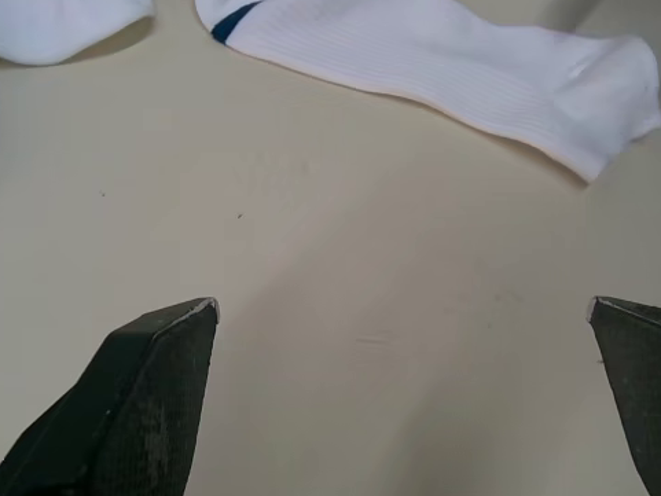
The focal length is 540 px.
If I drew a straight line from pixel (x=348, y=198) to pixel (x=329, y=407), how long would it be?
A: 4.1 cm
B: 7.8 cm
B: 7.8 cm
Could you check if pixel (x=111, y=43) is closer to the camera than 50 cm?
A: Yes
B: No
A: Yes
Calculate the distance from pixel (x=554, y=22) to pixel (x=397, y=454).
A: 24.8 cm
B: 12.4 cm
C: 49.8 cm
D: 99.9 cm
A: 24.8 cm
